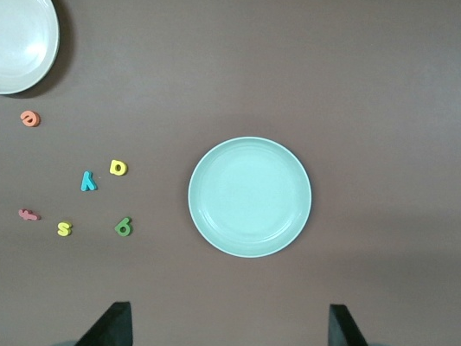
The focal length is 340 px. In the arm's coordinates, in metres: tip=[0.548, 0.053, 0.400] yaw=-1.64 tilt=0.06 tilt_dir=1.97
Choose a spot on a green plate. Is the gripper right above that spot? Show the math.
Green plate: pixel (250, 197)
Spot straight below the gripper: (259, 191)
Error right in the image ~ -0.015 m
Error up in the image ~ -0.010 m
Image right, in the arm's axes = (cos(yaw), sin(yaw)) = (cos(-1.64), sin(-1.64)) = (-0.069, -0.998)
Image up, in the arm's axes = (-sin(yaw), cos(yaw)) = (0.998, -0.069)
Move = error right * image right + error up * image up = -0.015 * (-0.069, -0.998) + (-0.010) * (0.998, -0.069) = (-0.009, 0.016) m
Target = tip + move = (0.548, 0.053) + (-0.009, 0.016) = (0.539, 0.069) m
Distance to move = sqrt((-0.009)**2 + 0.016**2) = 0.018 m
Lined up (within 0.02 m)? 0.018 < 0.02, so yes
